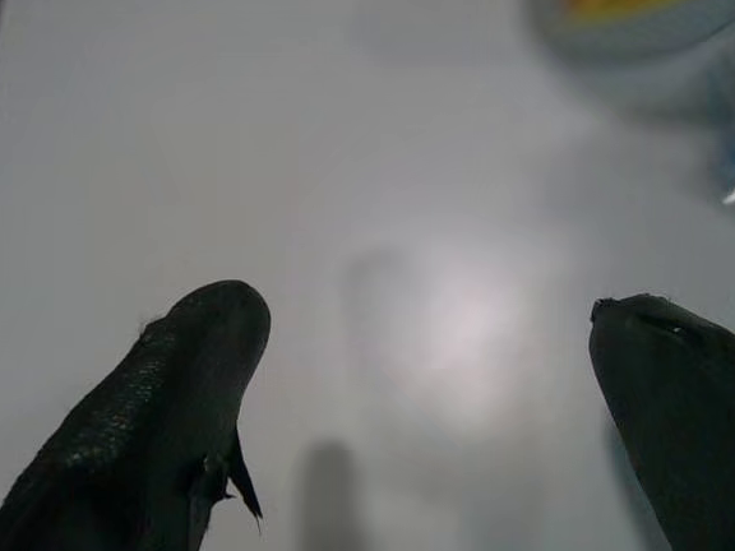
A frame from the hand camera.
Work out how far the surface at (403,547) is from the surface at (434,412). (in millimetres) 33 millimetres.
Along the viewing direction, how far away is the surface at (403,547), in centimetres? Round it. 12 centimetres.
